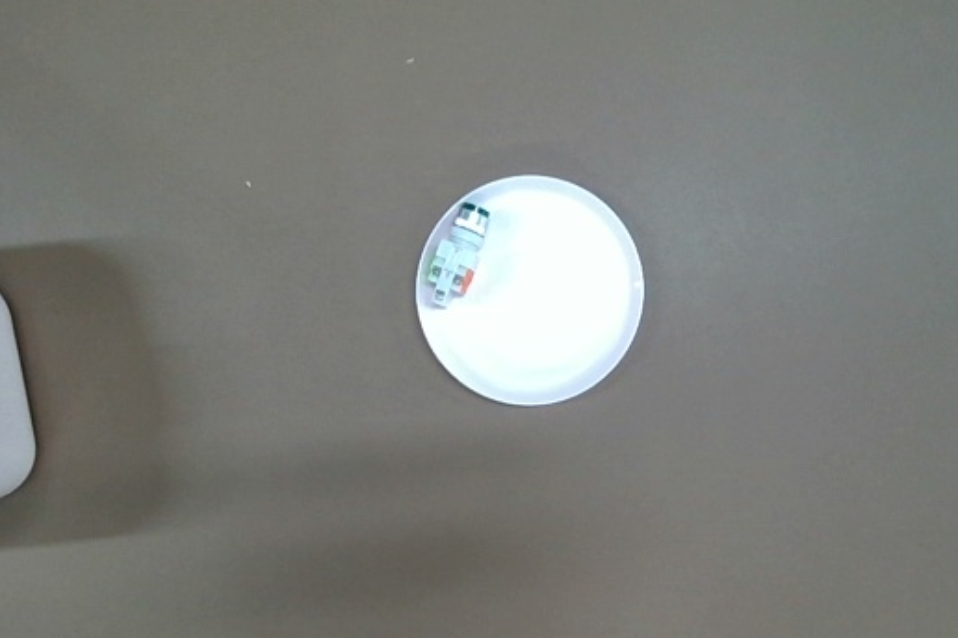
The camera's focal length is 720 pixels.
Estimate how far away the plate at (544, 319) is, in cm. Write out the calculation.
Actual size ≈ 18.4 cm
Edges: (530, 177), (530, 405)
Apparent size = 405 - 177 = 228 px
Depth = focal length * actual size / apparent size = 720 * 18.4 / 228 = 58.1 cm
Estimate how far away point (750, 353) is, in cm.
59.8
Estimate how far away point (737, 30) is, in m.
0.567
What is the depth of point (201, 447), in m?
0.621
